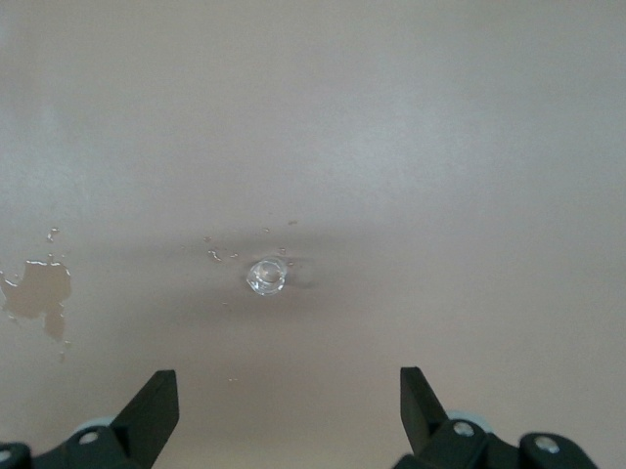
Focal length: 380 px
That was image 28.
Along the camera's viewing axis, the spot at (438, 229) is twenty-three inches out.
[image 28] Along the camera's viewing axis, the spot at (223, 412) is twenty-five inches out.
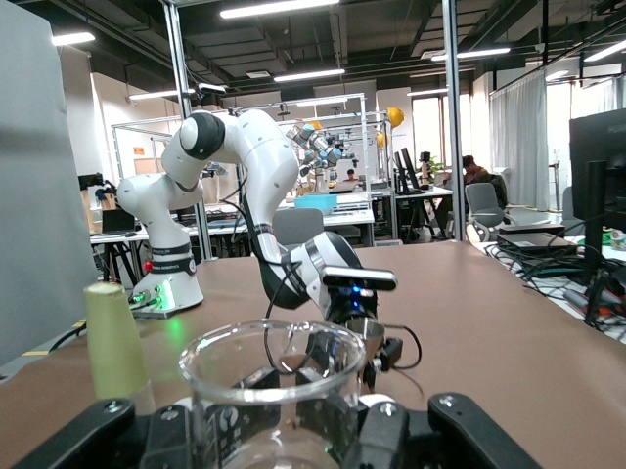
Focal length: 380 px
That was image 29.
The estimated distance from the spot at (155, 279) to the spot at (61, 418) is nineteen inches.
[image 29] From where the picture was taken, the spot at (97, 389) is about twenty inches away.
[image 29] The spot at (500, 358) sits twenty-seven inches from the camera.
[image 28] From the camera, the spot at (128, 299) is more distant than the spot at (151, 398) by nineteen inches.
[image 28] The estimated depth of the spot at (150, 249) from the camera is twenty-four inches.
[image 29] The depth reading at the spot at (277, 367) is six inches.
